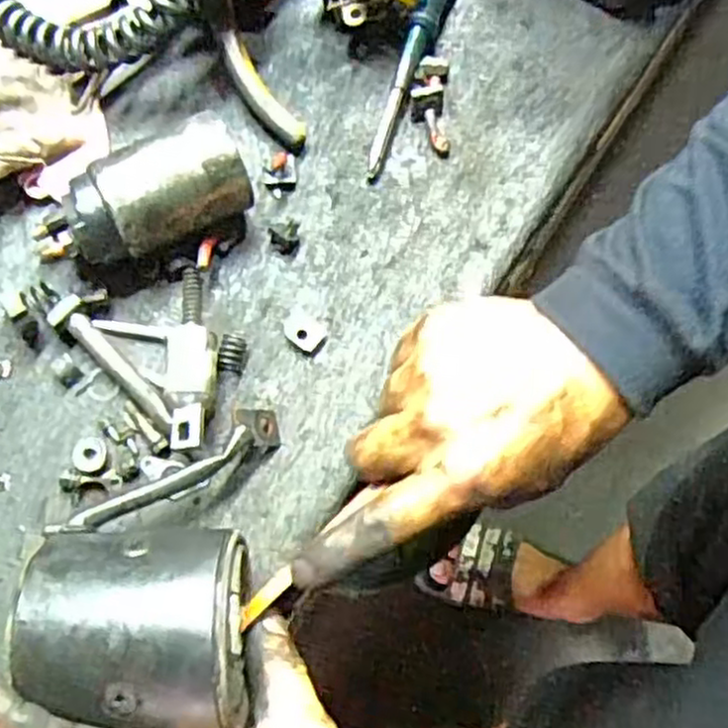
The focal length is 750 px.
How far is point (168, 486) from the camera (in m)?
0.351
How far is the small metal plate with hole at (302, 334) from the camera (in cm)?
40.3
